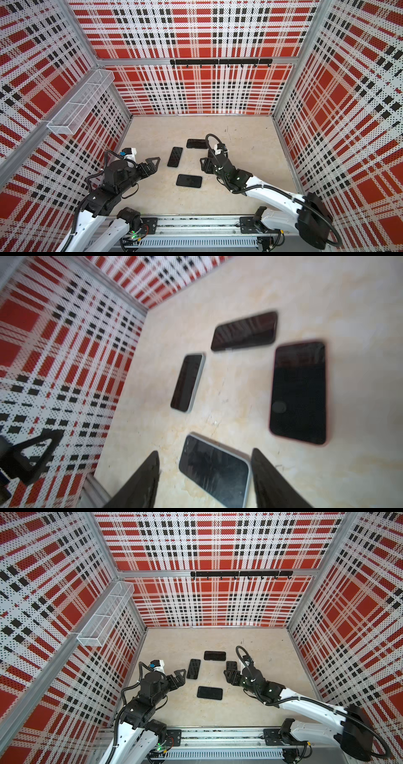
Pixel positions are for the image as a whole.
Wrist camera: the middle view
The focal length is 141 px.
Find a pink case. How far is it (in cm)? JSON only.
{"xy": [298, 391], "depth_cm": 21.6}
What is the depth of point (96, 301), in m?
0.609
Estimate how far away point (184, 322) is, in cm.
48.7
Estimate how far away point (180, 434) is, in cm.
33.9
